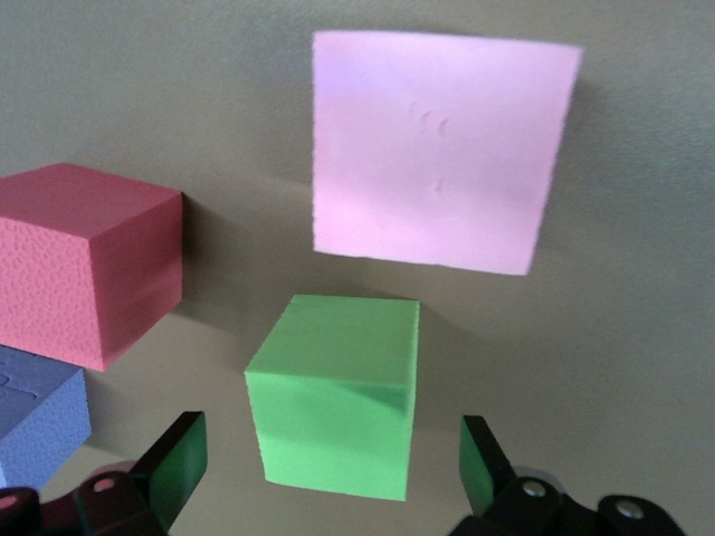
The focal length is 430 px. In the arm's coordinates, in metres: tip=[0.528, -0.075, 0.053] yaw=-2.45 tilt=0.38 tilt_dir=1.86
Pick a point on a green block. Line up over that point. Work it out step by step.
Green block: pixel (335, 408)
Spot straight below the gripper: (333, 436)
Offset right in the image ≈ 0.001 m
Offset up in the image ≈ 0.014 m
Image right, in the arm's axes = (cos(yaw), sin(yaw)) = (cos(-2.45), sin(-2.45)) = (-0.770, -0.638)
Image up, in the arm's axes = (-sin(yaw), cos(yaw)) = (0.638, -0.770)
Move = offset right * image right + offset up * image up = 0.001 * (-0.770, -0.638) + 0.014 * (0.638, -0.770) = (0.008, -0.011) m
New position = tip + move = (0.528, -0.075) + (0.008, -0.011) = (0.536, -0.086) m
Distance to move = sqrt(0.008^2 + (-0.011)^2) = 0.014 m
Already lined up (within 0.02 m)? 0.014 < 0.02, so yes
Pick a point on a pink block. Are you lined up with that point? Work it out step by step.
Pink block: pixel (440, 156)
Spot straight below the gripper: (333, 436)
Offset right in the image ≈ 0.033 m
Offset up in the image ≈ 0.105 m
Image right, in the arm's axes = (cos(yaw), sin(yaw)) = (cos(-2.45), sin(-2.45)) = (-0.770, -0.638)
Image up, in the arm's axes = (-sin(yaw), cos(yaw)) = (0.638, -0.770)
Move = offset right * image right + offset up * image up = 0.033 * (-0.770, -0.638) + 0.105 * (0.638, -0.770) = (0.042, -0.102) m
New position = tip + move = (0.528, -0.075) + (0.042, -0.102) = (0.570, -0.177) m
Distance to move = sqrt(0.042^2 + (-0.102)^2) = 0.110 m
Lined up (within 0.02 m)? 0.110 >= 0.02, so no
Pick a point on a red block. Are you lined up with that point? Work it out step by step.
Red block: pixel (84, 264)
Spot straight below the gripper: (333, 436)
Offset right in the image ≈ -0.086 m
Offset up in the image ≈ 0.067 m
Image right, in the arm's axes = (cos(yaw), sin(yaw)) = (cos(-2.45), sin(-2.45)) = (-0.770, -0.638)
Image up, in the arm's axes = (-sin(yaw), cos(yaw)) = (0.638, -0.770)
Move = offset right * image right + offset up * image up = -0.086 * (-0.770, -0.638) + 0.067 * (0.638, -0.770) = (0.109, 0.003) m
New position = tip + move = (0.528, -0.075) + (0.109, 0.003) = (0.637, -0.072) m
Distance to move = sqrt(0.109^2 + 0.003^2) = 0.109 m
Lined up (within 0.02 m)? 0.109 >= 0.02, so no
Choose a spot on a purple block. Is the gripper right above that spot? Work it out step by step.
Purple block: pixel (34, 414)
Spot straight below the gripper: (333, 436)
Offset right in the image ≈ -0.172 m
Offset up in the image ≈ -0.038 m (measured parallel to the ground, though from here the point appears above the landing spot)
Image right, in the arm's axes = (cos(yaw), sin(yaw)) = (cos(-2.45), sin(-2.45)) = (-0.770, -0.638)
Image up, in the arm's axes = (-sin(yaw), cos(yaw)) = (0.638, -0.770)
Move = offset right * image right + offset up * image up = -0.172 * (-0.770, -0.638) + (-0.038) * (0.638, -0.770) = (0.108, 0.139) m
New position = tip + move = (0.528, -0.075) + (0.108, 0.139) = (0.636, 0.064) m
Distance to move = sqrt(0.108^2 + 0.139^2) = 0.176 m
Lined up (within 0.02 m)? 0.176 >= 0.02, so no
